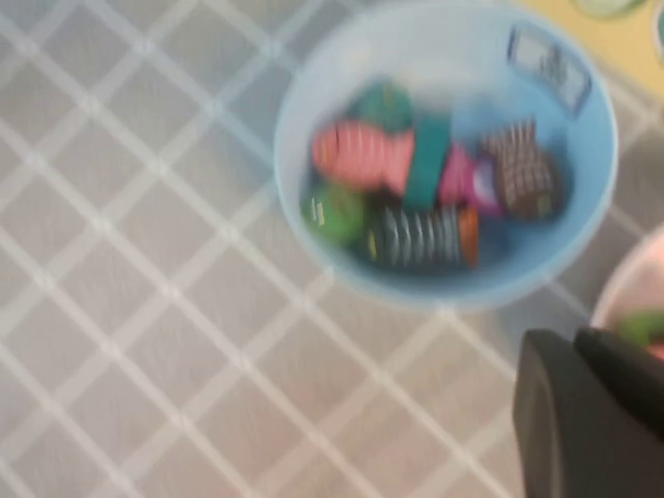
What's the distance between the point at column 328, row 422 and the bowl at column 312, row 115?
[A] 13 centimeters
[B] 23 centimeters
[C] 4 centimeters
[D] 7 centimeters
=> [A]
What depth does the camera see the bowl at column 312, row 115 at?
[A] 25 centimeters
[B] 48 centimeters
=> [A]
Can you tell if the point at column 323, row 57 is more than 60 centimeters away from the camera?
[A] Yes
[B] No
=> [B]
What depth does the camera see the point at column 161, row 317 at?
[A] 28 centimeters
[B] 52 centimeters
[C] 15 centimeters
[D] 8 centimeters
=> [A]
